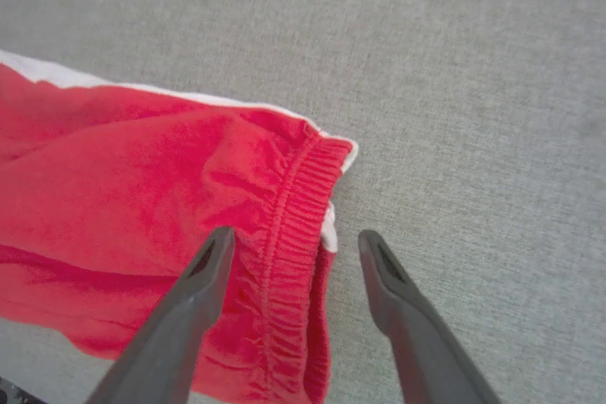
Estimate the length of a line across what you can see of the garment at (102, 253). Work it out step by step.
Real size ≈ 13.1 cm
Endpoints: (78, 348), (147, 86)
Size in pixels = sqrt((147 - 78)^2 + (348 - 86)^2) = 271 px
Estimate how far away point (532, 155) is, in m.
0.130
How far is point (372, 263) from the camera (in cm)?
9.5
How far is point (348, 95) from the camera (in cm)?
14.7
